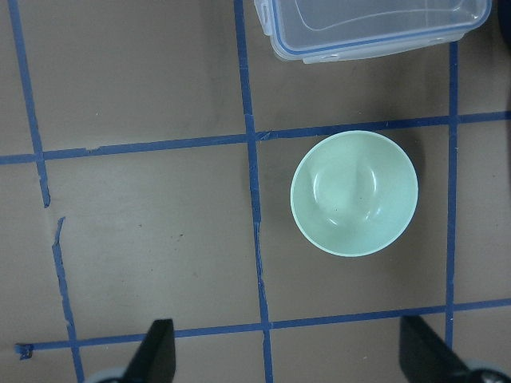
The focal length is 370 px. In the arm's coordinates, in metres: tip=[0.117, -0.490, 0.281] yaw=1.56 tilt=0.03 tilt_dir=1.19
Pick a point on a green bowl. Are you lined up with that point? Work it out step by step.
Green bowl: pixel (355, 187)
Spot straight below the gripper: (261, 210)
Gap right in the picture ≈ 0.112 m
Gap up in the picture ≈ 0.025 m
Picture right, in the arm's axes = (cos(yaw), sin(yaw)) = (cos(1.56), sin(1.56)) = (0.011, 1.000)
Picture up, in the arm's axes = (-sin(yaw), cos(yaw)) = (-1.000, 0.011)
Move = gap right * picture right + gap up * picture up = 0.112 * (0.011, 1.000) + 0.025 * (-1.000, 0.011) = (-0.024, 0.112) m
Goal = tip + move = (0.117, -0.490) + (-0.024, 0.112) = (0.093, -0.378) m
Distance to move = sqrt((-0.024)^2 + 0.112^2) = 0.115 m
Lined up (within 0.02 m)? 0.115 >= 0.02, so no
